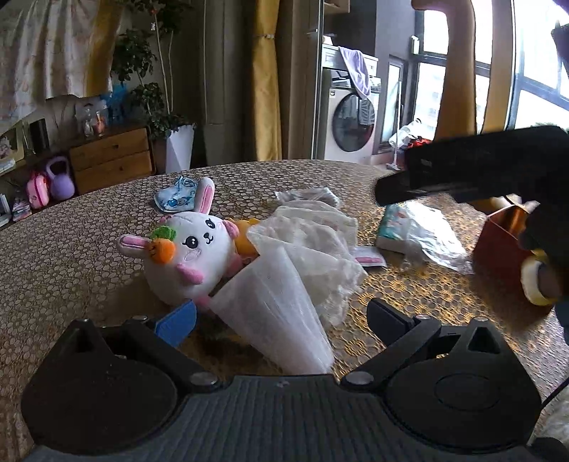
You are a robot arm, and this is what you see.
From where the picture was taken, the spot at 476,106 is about 62.5 cm away.
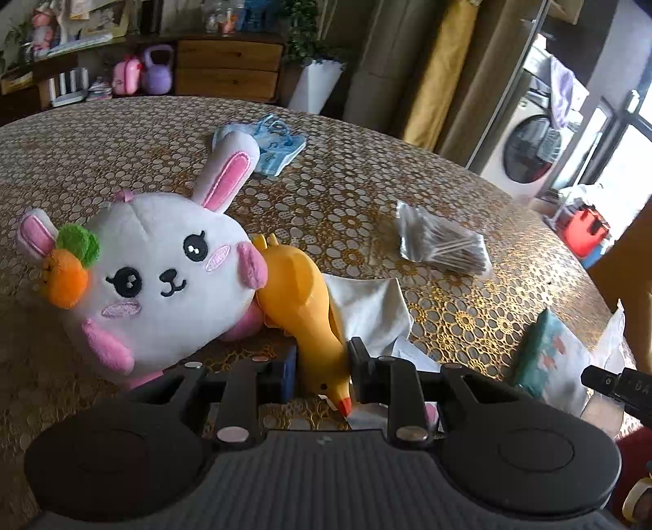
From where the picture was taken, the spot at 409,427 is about 6.1 cm away.
